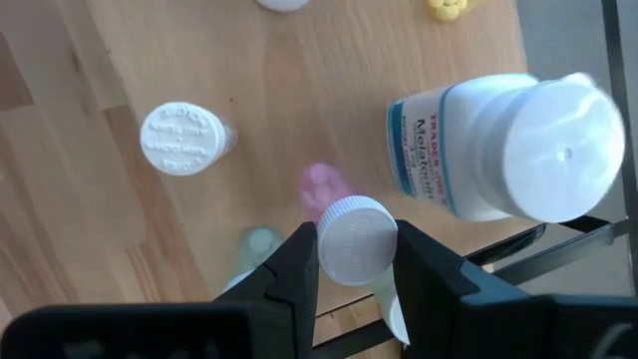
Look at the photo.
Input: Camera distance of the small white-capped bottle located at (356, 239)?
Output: 9.8 centimetres
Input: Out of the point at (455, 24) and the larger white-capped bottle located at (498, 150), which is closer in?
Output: The larger white-capped bottle located at (498, 150)
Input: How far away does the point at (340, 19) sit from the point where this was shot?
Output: 15.0 centimetres
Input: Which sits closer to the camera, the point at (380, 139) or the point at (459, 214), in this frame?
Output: The point at (459, 214)
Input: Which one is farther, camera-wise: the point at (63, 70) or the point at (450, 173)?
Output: The point at (63, 70)
